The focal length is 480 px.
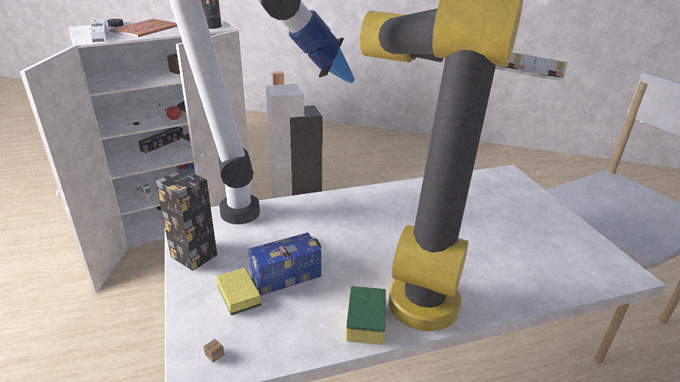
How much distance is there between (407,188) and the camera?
1.341 meters

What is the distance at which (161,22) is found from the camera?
1.954 meters

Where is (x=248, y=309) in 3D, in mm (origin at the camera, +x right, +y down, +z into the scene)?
(-177, 229, 936)

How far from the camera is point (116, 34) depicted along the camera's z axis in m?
1.812

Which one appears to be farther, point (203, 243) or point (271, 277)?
point (203, 243)

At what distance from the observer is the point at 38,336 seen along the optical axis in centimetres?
170.8

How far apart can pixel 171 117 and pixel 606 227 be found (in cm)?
166.3

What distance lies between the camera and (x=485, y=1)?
2.353 feet

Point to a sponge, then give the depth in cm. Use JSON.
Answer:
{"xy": [366, 315], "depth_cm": 87.8}

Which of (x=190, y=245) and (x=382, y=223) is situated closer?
(x=190, y=245)

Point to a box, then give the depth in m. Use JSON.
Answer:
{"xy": [284, 263], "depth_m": 0.958}

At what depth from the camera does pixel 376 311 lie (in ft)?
2.914

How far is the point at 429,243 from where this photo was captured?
84.8cm

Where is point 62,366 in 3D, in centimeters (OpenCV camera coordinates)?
(-91.9, 58.2, 160.6)

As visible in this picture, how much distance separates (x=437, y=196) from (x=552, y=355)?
1192 millimetres

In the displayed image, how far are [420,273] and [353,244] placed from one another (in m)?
0.287

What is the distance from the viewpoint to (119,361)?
1627 mm

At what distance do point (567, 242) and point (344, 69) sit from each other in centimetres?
66.1

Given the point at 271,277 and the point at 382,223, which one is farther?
the point at 382,223
